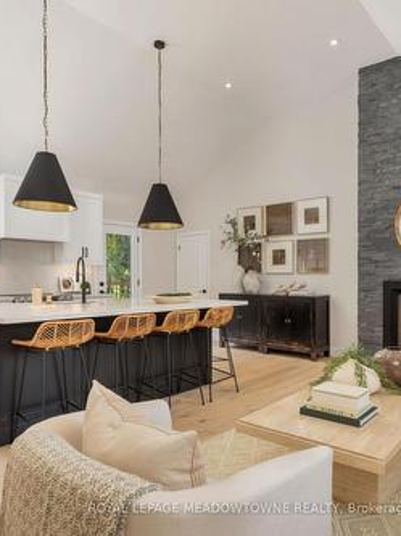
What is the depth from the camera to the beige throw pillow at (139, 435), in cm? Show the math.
Edges: (84, 414), (203, 476)
Actual size parallel to the image plane ≈ 35.2 cm
Size in pixels = √((203 − 84)² + (476 − 414)²) = 134 px
Focal length ≈ 420 px
Depth = focal length × actual size / size in pixels = 420 × 35.2 / 134 = 110.3 cm
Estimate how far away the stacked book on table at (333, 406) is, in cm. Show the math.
Edges: (308, 396), (377, 411)
Actual size parallel to the image plane ≈ 35.7 cm
Size in pixels = √((377 − 308)² + (411 − 396)²) = 71 px
Depth = focal length × actual size / size in pixels = 420 × 35.7 / 71 = 211.2 cm
